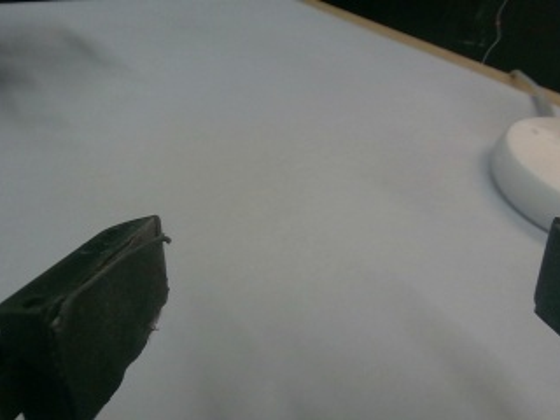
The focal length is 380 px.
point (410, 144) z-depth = 11 in
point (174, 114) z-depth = 12 in
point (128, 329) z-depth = 3 in
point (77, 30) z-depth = 16 in
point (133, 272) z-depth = 3 in
